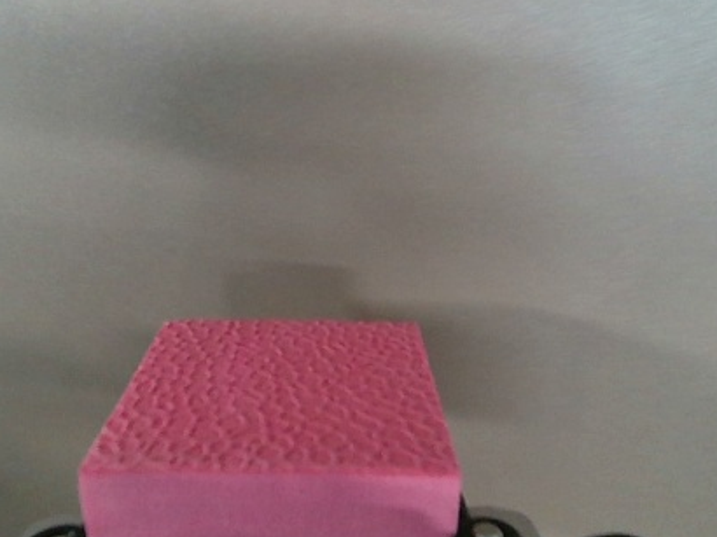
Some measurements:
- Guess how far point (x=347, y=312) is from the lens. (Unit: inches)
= 8.5
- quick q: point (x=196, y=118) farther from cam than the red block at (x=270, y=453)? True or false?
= true
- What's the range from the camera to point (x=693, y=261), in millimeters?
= 192
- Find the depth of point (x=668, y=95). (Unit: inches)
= 7.1
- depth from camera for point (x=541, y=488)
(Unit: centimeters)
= 22.2
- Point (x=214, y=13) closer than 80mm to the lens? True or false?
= false
